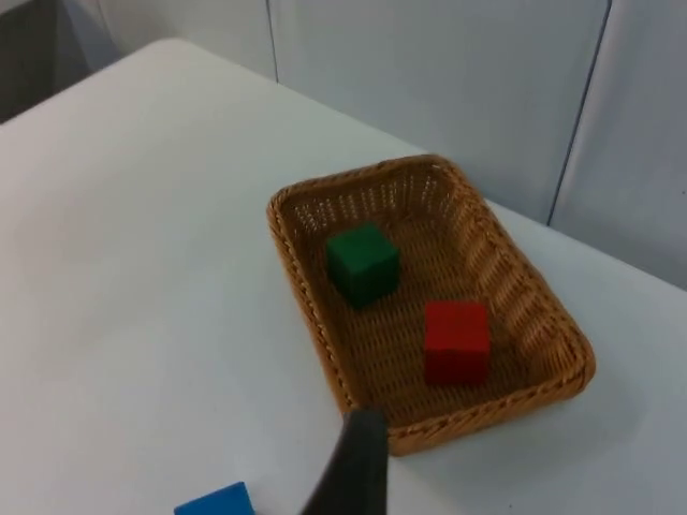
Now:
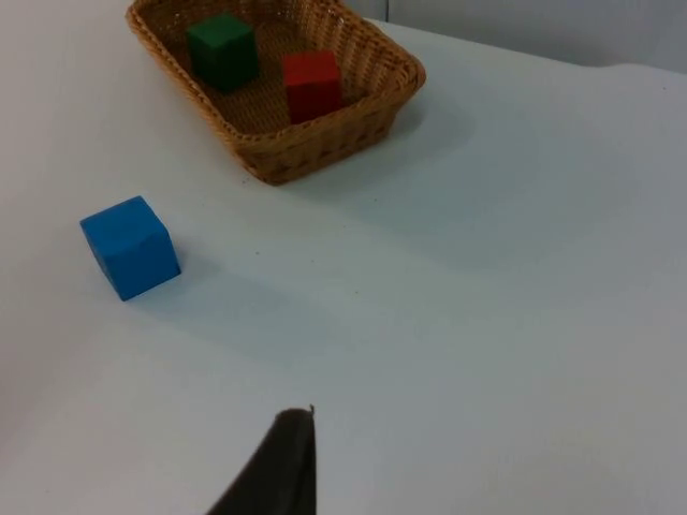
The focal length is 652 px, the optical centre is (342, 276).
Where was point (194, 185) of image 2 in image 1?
[305, 434]
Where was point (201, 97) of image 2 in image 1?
[328, 350]
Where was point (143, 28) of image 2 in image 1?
[281, 232]
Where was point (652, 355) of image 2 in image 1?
out of view
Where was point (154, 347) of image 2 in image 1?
out of view
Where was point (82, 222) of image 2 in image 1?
[176, 509]
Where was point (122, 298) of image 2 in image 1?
out of view
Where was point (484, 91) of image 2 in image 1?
[659, 356]
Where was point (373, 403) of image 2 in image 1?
out of view
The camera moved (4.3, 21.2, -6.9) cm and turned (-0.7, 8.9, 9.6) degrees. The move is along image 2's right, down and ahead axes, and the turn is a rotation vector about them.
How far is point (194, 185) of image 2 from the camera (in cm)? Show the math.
Match in image 1: (305, 434)
Lens distortion: small
Without the rotation = (305, 434) rotated by (0.7, -8.9, -9.6) degrees = (229, 441)
Disparity in y = 441 - 185 = 256 px
Pixels from centre = 441 - 276 = 165 px
Depth = (focal length * move down - pixels from centre * move ahead) / disparity = (652 * 21.2 - 165 * (-6.9)) / 256 = (13822.4 - (-1138.5)) / 256 = 14960.9 / 256 = 58.4 cm
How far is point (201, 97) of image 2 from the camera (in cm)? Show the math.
Match in image 1: (328, 350)
Lens distortion: small
Without the rotation = (328, 350) rotated by (0.7, -8.9, -9.6) degrees = (238, 353)
Disparity in y = 353 - 97 = 256 px
Pixels from centre = 353 - 276 = 77 px
Depth = (focal length * move down - pixels from centre * move ahead) / disparity = (652 * 21.2 - 77 * (-6.9)) / 256 = (13822.4 - (-531.3)) / 256 = 14353.7 / 256 = 56.1 cm
